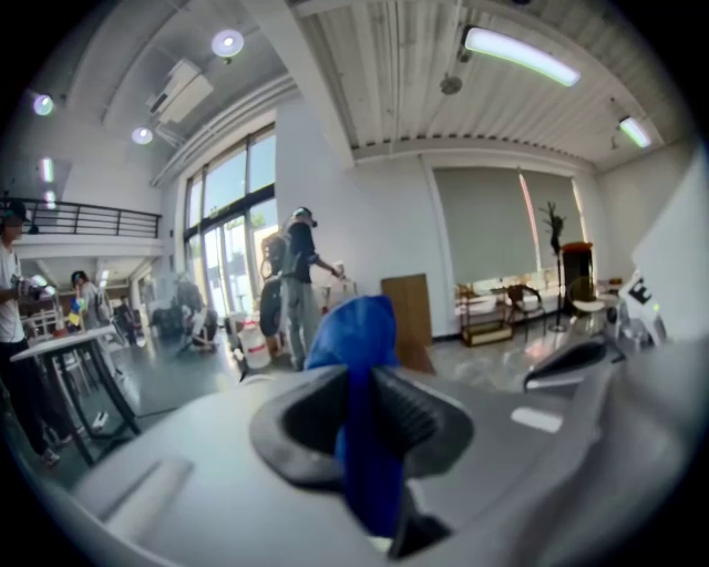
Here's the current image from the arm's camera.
**Question:** Which one is more distant from the lens: the surface at x=352, y=218 or the surface at x=255, y=263?
**Answer:** The surface at x=255, y=263

**Question:** What's the as-the-crow-flies distance from the surface at x=391, y=274 to the surface at x=255, y=263?
**Answer:** 2.49m

**Question:** what is the distance from camera to the surface at x=391, y=274 minus the distance to the surface at x=419, y=366
**Answer:** 0.65m

**Question:** Is the surface at x=466, y=267 or the surface at x=266, y=161 the nearer one?
**Answer:** The surface at x=466, y=267

**Question:** What depth would a depth sensor at the camera report for the surface at x=382, y=183?
**Answer:** 2.07m

**Question:** Please determine how far apart the surface at x=266, y=161 and the surface at x=466, y=267 are.
**Answer:** 4.02m

